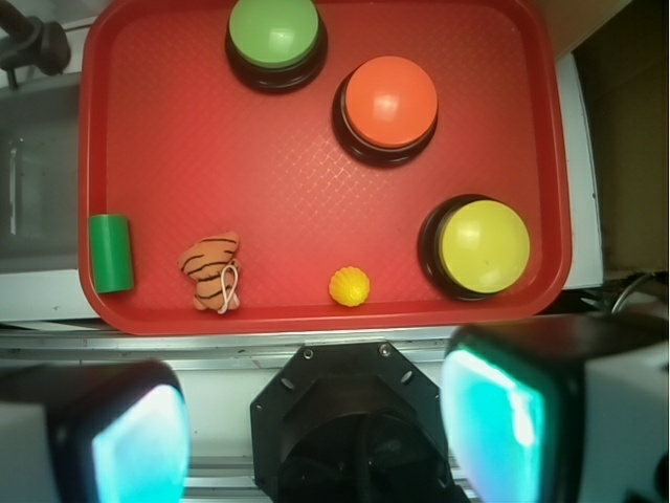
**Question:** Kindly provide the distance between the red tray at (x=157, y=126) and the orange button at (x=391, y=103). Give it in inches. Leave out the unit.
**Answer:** 7.9

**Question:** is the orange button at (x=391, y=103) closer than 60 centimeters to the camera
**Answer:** Yes.

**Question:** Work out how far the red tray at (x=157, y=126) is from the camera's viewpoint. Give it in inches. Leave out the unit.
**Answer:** 11.6

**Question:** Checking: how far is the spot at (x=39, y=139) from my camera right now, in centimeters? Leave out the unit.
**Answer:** 29.5

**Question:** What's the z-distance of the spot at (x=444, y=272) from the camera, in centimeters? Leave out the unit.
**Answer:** 26.9

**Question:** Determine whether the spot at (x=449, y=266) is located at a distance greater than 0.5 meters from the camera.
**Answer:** No.

